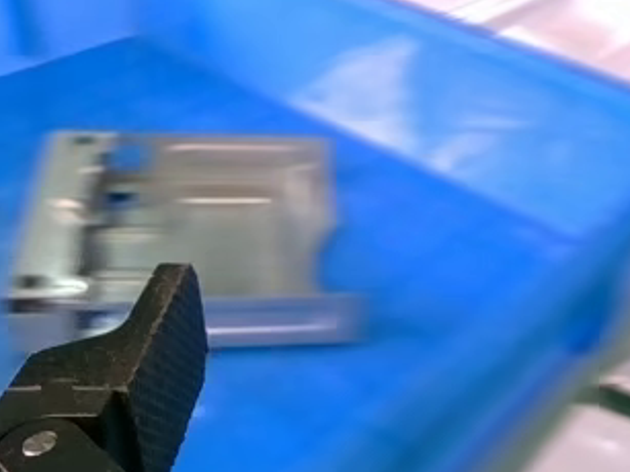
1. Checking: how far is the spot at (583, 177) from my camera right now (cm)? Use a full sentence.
The distance from the camera to the spot at (583, 177) is 35.0 centimeters.
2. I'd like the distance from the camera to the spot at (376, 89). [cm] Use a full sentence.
The spot at (376, 89) lies at roughly 41.2 centimeters from the camera.
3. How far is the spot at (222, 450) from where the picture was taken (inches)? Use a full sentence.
The spot at (222, 450) sits 11.0 inches from the camera.
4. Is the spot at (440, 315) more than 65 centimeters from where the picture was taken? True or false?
false
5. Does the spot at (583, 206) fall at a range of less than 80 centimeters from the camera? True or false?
true
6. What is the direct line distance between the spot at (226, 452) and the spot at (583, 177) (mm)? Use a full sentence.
The estimated distance from the spot at (583, 177) to the spot at (226, 452) is 177 millimeters.
